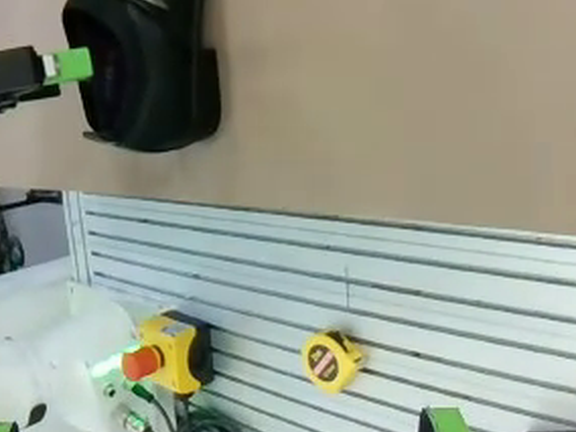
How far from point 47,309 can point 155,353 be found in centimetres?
135.9

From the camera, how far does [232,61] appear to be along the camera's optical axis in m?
0.56

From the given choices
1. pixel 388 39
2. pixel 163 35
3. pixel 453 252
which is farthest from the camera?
pixel 453 252

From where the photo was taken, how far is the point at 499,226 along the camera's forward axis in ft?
1.43

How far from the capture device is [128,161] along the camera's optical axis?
68.0cm

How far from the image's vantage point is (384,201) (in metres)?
0.49

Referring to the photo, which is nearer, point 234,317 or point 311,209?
point 311,209

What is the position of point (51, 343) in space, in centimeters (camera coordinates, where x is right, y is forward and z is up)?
(-29.9, 89.9, -16.4)

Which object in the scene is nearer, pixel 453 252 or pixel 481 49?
pixel 481 49

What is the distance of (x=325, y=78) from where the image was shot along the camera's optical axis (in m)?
0.50

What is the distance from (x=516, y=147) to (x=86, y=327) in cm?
67.3

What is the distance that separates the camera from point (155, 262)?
923mm

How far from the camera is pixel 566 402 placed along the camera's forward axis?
57.1cm

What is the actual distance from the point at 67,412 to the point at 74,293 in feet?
0.68

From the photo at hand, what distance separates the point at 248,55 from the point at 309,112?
0.07 m

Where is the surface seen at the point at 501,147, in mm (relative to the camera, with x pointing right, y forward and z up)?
(126, 422, 40)

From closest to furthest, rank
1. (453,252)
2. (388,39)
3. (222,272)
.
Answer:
(388,39)
(453,252)
(222,272)

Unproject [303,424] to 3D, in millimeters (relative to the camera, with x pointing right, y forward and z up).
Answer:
(19, 799, -231)

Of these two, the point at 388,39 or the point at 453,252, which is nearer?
the point at 388,39

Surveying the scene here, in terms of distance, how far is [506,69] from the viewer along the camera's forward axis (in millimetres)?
409

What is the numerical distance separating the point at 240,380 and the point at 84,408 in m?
0.22

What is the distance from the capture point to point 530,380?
1.942ft

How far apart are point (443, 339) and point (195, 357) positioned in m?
0.34
